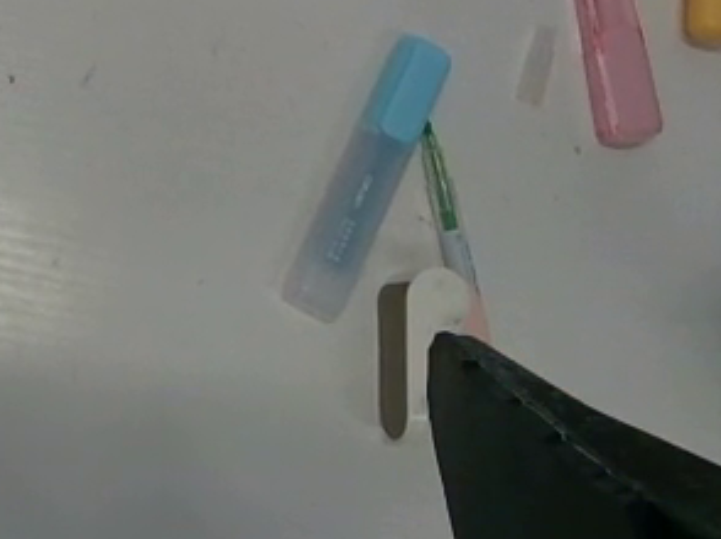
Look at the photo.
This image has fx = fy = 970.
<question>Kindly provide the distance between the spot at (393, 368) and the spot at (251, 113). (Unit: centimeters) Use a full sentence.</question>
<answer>The distance of the spot at (393, 368) from the spot at (251, 113) is about 11.1 cm.</answer>
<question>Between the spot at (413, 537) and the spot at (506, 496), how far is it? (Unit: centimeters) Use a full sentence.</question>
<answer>Taking depth into account, the spot at (506, 496) and the spot at (413, 537) are 27.7 cm apart.</answer>
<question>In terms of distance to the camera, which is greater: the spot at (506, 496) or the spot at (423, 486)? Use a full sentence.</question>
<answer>From the camera's viewpoint, the farther of the spot at (506, 496) and the spot at (423, 486) is the spot at (423, 486).</answer>
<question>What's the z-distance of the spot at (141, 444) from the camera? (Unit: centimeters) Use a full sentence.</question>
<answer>The spot at (141, 444) is at a depth of 34.3 cm.</answer>
